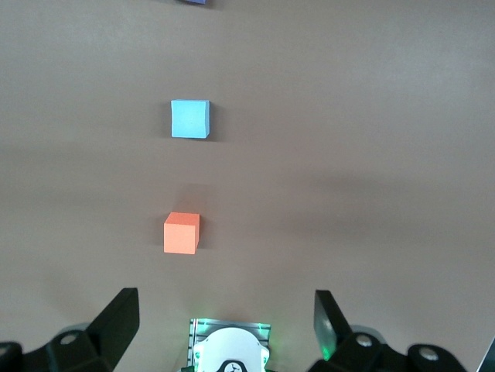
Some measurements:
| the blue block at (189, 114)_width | 0.063 metres. |
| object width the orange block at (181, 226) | 0.065 metres. |
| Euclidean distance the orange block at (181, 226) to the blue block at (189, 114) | 0.211 metres. |
